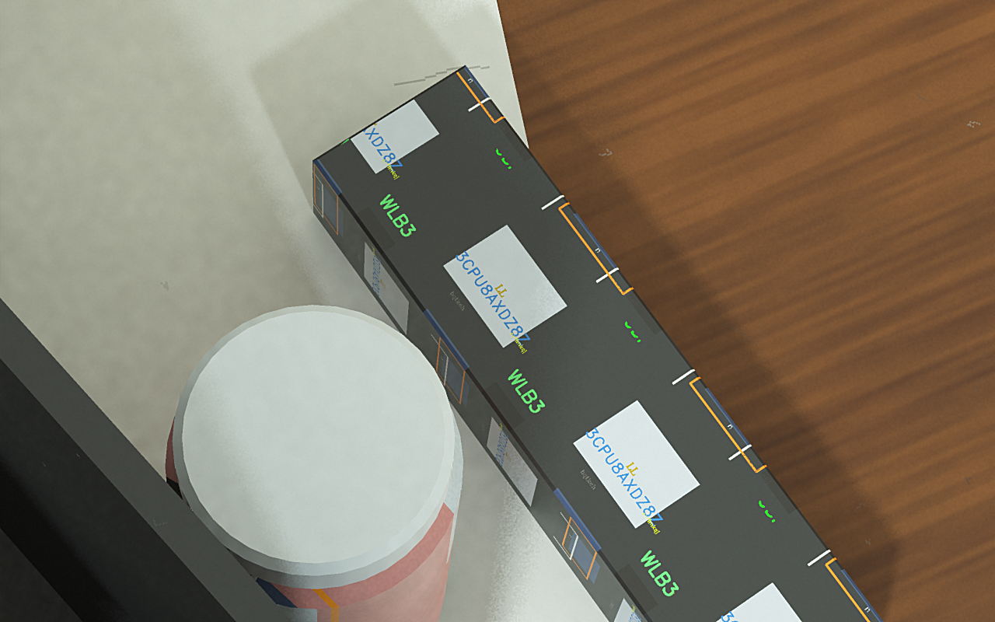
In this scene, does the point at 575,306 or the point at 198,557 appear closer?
the point at 198,557

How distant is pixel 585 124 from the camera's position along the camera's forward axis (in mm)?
724

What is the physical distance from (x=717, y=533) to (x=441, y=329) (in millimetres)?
79

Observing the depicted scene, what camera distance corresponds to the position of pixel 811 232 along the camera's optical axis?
28.26 inches

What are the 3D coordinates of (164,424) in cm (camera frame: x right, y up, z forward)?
(-8.0, -2.7, 69.1)

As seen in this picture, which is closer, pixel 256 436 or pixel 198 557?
pixel 198 557

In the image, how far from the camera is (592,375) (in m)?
0.662

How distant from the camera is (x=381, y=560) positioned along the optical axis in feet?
1.829

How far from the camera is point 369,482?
55.9 centimetres

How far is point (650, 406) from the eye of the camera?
0.661 m

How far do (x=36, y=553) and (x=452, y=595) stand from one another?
100 mm

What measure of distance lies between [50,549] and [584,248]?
0.146 metres

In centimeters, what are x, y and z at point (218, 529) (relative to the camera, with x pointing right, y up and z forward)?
(-5.4, -4.2, 55.5)

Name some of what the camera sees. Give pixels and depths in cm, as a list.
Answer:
- jar (323, 464): 56.0 cm

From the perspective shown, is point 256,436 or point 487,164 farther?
point 487,164

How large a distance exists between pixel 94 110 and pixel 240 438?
0.180 metres

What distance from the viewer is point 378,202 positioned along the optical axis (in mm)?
673

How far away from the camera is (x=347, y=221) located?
0.680 meters
